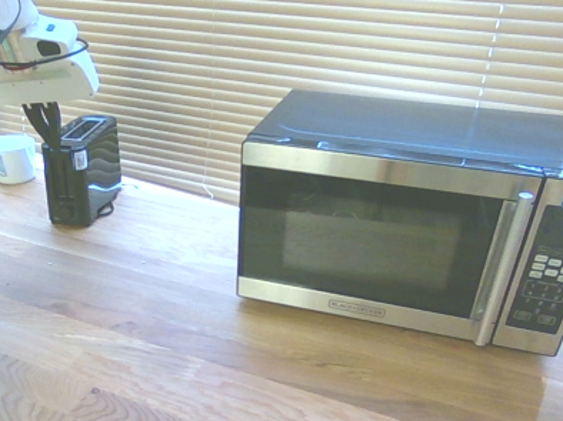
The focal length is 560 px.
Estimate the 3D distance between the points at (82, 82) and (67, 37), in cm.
6.8
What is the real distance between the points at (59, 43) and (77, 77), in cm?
6.2
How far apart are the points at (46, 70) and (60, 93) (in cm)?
3.8
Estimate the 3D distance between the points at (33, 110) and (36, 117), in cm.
1.3
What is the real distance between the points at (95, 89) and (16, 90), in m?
0.122
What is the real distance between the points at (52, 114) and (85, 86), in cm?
8.6
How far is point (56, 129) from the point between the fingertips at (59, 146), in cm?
4.4
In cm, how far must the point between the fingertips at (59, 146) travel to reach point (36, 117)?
6.7
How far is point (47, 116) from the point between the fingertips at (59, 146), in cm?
6.7
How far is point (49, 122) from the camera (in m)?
0.901
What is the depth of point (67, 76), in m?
0.830
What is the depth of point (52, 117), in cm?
89.4
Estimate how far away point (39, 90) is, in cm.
85.1
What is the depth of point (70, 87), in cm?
84.4
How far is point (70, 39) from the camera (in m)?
0.788
